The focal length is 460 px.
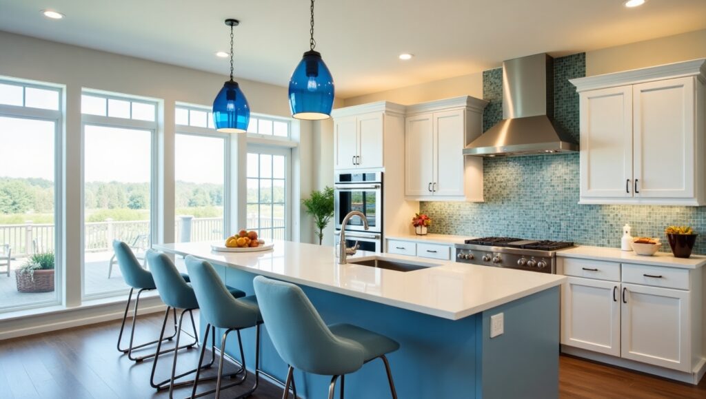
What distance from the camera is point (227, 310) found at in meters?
2.50

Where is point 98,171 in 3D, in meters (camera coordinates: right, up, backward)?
(-2.66, 0.29, -4.81)

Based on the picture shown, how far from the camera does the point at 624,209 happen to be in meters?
4.09

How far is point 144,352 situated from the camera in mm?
3758

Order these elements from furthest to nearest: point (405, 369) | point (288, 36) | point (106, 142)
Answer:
point (106, 142)
point (288, 36)
point (405, 369)

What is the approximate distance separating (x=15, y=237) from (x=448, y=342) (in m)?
4.24

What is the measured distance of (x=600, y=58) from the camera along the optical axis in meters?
4.22

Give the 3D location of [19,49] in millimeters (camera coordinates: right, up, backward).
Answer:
(-2995, 1351, -4129)

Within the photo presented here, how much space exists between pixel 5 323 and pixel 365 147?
3858mm

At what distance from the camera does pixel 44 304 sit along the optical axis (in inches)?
175

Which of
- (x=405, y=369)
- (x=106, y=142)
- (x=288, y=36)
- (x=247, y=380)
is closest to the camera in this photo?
(x=405, y=369)

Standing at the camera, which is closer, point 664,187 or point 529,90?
point 664,187

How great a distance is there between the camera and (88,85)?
178 inches

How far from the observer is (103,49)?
4555 millimetres

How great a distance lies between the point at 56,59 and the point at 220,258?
2830mm

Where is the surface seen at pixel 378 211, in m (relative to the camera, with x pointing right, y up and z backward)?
(0.29, -0.14, -5.18)

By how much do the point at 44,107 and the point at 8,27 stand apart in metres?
0.75

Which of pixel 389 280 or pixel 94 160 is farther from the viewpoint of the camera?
pixel 94 160

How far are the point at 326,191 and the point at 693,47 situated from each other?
162 inches

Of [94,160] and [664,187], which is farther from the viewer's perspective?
[94,160]

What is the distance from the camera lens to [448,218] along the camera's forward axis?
5.42m

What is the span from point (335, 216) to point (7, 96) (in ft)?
11.4

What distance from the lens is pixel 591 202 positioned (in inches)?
156
